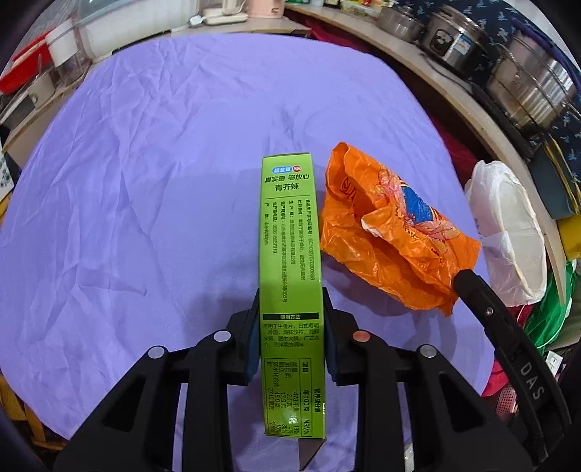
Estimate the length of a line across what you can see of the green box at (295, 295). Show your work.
Actual size: about 2.7 cm
Edges: (259, 297), (322, 295)
Size in the image = sqrt((322 - 259)^2 + (297 - 295)^2) = 63 px
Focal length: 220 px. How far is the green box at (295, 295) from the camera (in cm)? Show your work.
Distance from the camera = focal length * actual size / size in the image = 220 * 2.7 / 63 = 9.4 cm
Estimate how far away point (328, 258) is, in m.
0.17
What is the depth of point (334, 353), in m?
0.07
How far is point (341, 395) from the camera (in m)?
0.13
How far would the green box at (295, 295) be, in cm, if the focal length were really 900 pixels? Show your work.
Distance from the camera = focal length * actual size / size in the image = 900 * 2.7 / 63 = 38.6 cm
